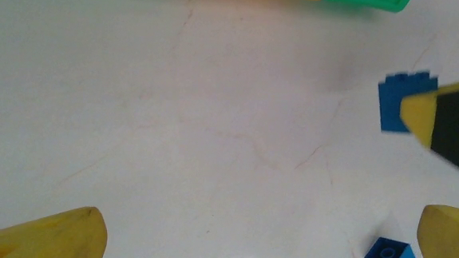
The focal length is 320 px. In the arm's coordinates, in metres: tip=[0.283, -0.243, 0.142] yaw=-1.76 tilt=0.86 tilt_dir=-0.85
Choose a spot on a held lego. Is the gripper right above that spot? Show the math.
Held lego: pixel (397, 102)
Where the gripper would land: (144, 195)
Error right in the image ≈ 0.153 m
Error up in the image ≈ 0.061 m
Image right, in the arm's axes = (cos(yaw), sin(yaw)) = (cos(-1.76), sin(-1.76)) = (-0.188, -0.982)
Image up, in the arm's axes = (-sin(yaw), cos(yaw)) = (0.982, -0.188)
Move = error right · image right + error up · image up = 0.153 · (-0.188, -0.982) + 0.061 · (0.982, -0.188) = (0.031, -0.162) m
Target = tip + move = (0.283, -0.243) + (0.031, -0.162) = (0.314, -0.405) m
Distance to move = √(0.031² + (-0.162)²) = 0.165 m
Lined up (within 0.02 m)? 0.165 ≥ 0.02, so no
